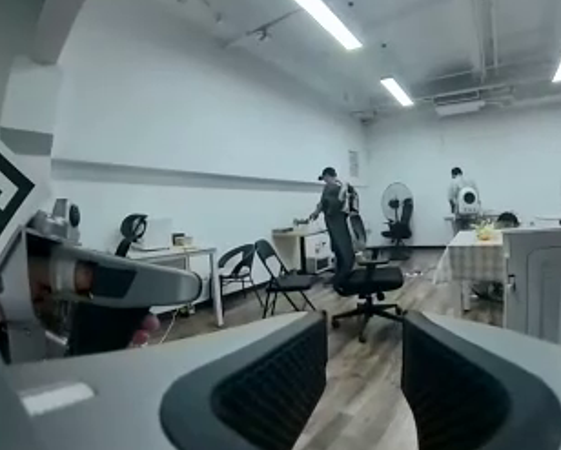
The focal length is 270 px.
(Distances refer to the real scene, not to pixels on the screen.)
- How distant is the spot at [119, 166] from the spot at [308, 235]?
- 243cm.
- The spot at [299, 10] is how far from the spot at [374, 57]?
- 149cm.
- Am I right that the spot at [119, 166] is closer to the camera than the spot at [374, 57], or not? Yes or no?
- Yes.
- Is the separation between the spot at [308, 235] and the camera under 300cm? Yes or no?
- No.
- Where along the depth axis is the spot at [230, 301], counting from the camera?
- 320cm.
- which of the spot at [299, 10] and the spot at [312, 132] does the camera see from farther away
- The spot at [312, 132].
